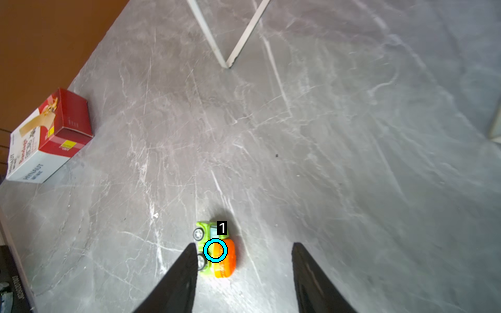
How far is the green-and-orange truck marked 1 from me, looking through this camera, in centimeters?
16.6 centimetres
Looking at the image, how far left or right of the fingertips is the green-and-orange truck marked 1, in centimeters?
left by 2.6 centimetres
